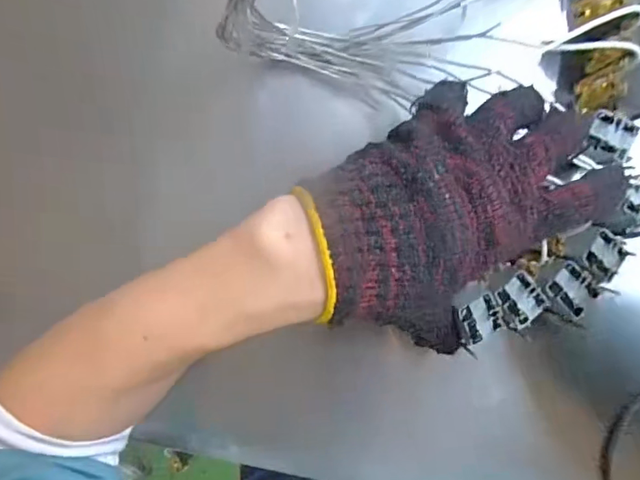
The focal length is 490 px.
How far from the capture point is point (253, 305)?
0.216 m

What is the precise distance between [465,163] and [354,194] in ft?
0.203

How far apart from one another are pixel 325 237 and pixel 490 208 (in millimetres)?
83

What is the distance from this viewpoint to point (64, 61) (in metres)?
0.900

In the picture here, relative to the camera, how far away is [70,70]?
910mm

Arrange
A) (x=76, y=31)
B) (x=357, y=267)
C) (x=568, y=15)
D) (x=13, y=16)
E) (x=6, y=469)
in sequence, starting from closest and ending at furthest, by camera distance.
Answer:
(x=357, y=267), (x=6, y=469), (x=568, y=15), (x=13, y=16), (x=76, y=31)

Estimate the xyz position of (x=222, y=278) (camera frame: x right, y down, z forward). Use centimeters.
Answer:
(-4.4, 1.7, 21.8)

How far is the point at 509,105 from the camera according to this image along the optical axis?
0.260 m

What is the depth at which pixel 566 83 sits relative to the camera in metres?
0.339

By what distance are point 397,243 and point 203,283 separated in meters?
0.090

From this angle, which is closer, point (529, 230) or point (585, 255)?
point (529, 230)

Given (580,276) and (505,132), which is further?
(580,276)

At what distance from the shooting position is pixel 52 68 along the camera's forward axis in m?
0.872

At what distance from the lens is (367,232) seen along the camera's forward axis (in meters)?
0.208

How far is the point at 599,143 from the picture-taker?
28.9cm

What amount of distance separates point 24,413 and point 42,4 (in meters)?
0.859

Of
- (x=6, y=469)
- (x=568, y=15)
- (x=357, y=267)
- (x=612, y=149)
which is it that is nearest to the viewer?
(x=357, y=267)

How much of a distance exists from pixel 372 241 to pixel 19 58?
876mm

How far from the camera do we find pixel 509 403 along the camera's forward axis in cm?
39.8

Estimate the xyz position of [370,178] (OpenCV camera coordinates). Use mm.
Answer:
(23, -28, 221)

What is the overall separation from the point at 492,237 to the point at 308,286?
92 mm

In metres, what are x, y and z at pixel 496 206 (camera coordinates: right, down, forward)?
(0.082, -0.016, 0.230)

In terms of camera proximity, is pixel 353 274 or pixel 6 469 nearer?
pixel 353 274
